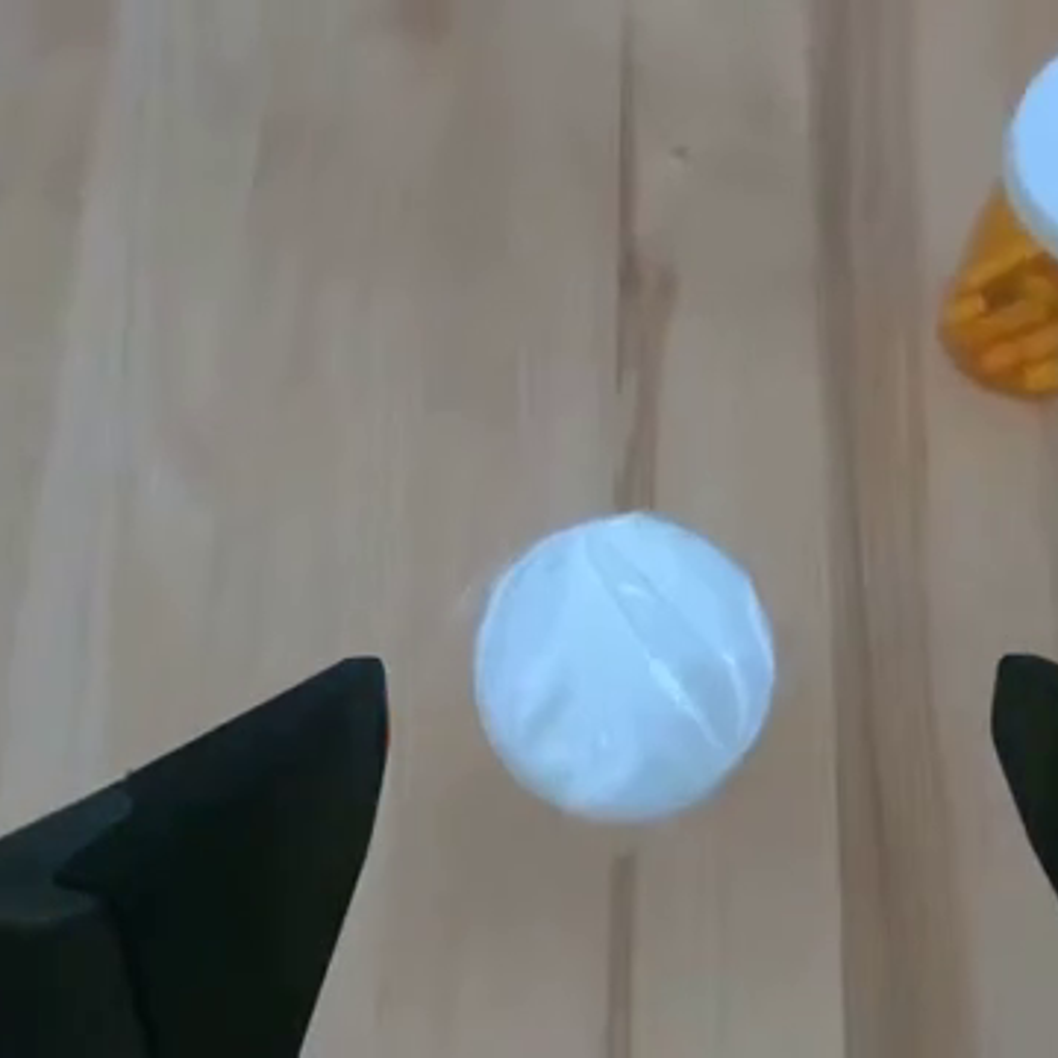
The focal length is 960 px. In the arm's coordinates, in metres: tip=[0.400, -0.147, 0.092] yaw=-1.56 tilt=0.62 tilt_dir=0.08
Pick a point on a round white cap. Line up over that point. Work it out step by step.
Round white cap: at (624, 633)
Spot straight below the gripper: (692, 724)
Gap right in the picture ≈ -0.010 m
Gap up in the picture ≈ 0.014 m
Picture right, in the arm's axes = (cos(yaw), sin(yaw)) = (cos(-1.56), sin(-1.56)) = (0.011, -1.000)
Picture up, in the arm's axes = (-sin(yaw), cos(yaw)) = (1.000, 0.011)
Move = gap right × picture right + gap up × picture up = -0.010 × (0.011, -1.000) + 0.014 × (1.000, 0.011) = (0.014, 0.010) m
Goal = tip + move = (0.400, -0.147) + (0.014, 0.010) = (0.414, -0.137) m
Length of the move = √(0.014² + 0.010²) = 0.017 m
Lined up before the move (within 0.02 m)? 0.017 < 0.02, so yes
